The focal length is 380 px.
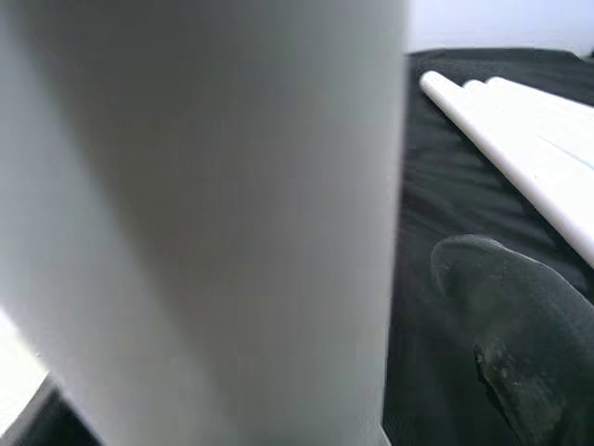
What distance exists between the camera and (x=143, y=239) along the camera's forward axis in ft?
0.20

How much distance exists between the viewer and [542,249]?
0.659 feet

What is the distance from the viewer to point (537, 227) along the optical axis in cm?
21.8

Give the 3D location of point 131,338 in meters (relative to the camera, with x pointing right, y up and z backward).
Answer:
(-0.031, -0.023, -0.070)

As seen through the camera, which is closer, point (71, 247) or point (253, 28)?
point (253, 28)

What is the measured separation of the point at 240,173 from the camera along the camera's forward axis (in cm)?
3.0

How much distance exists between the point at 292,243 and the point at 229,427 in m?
0.03

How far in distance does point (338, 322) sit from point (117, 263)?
4.1 cm

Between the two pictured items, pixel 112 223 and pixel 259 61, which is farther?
pixel 112 223

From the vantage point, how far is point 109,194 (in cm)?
5.7

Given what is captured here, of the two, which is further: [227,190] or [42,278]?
[42,278]

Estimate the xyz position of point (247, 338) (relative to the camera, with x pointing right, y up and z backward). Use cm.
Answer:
(-0.5, -1.2, -3.7)

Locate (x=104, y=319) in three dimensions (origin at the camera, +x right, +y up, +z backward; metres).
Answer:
(-0.035, -0.019, -0.069)

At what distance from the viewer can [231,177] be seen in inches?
1.19

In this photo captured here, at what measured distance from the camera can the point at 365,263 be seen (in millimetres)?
47

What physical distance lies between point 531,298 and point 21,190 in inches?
3.58

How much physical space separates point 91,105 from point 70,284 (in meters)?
0.04

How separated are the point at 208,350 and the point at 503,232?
220 millimetres

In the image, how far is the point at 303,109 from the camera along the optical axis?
3.2cm

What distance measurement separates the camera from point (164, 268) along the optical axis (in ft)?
0.20

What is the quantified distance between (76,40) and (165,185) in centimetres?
2.1
